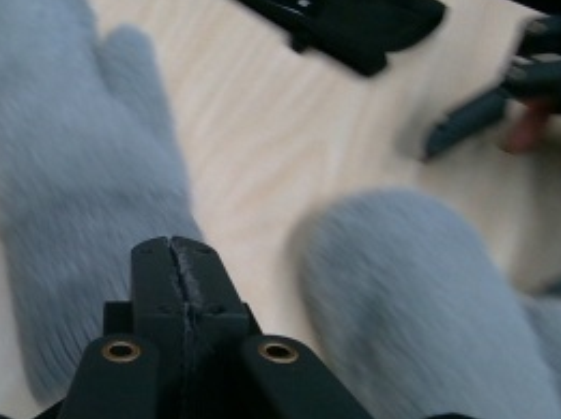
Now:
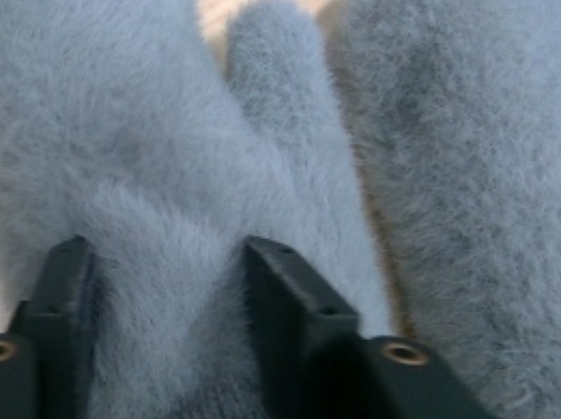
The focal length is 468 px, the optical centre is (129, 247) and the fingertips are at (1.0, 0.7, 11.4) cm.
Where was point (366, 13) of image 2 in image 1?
[327, 258]
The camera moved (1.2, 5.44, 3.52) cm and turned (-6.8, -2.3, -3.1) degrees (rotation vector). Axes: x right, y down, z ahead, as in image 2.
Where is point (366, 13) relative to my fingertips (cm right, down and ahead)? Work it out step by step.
Match in image 1: (327, 258)
Lens distortion: small
Corrected for the turn = (327, 258) rotated by (6.8, 2.3, 3.1) degrees = (351, 214)
Shift in y = 214 − 13 = 201 px
Pixels from centre = 214 − 247 = -33 px
Depth = (focal length × move down − pixels from centre × move ahead) ÷ shift = (468 × 5.44 − (-33) × 3.52) ÷ 201 = (2545.92 − (-116.16)) ÷ 201 = 2662.08 ÷ 201 = 13.2 cm
Right of the camera = (x − centre x) × depth ÷ focal length = (366 − 129) × 13.2 ÷ 468 = 6.7 cm
Down from the camera = (y − centre y) × depth ÷ focal length = (13 − 247) × 13.2 ÷ 468 = -6.6 cm
From the fingertips = (right, down, depth) − fingertips = (6.7, -6.6, 13.2) − (1.0, 0.7, 11.4) = (5.7, -7.3, 1.8) cm
Between the fingers? no
